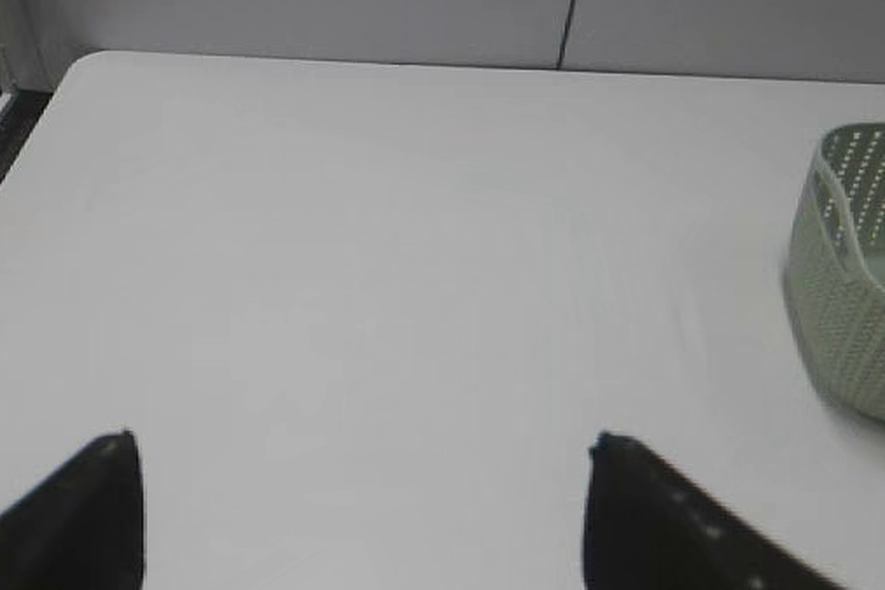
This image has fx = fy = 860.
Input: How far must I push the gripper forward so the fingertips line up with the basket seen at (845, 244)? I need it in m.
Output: 0.326m from the fingertips.
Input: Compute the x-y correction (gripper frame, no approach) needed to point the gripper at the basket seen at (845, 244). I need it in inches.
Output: Shift 10.0in right and 2.8in down.
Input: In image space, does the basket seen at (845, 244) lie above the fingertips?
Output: Yes.
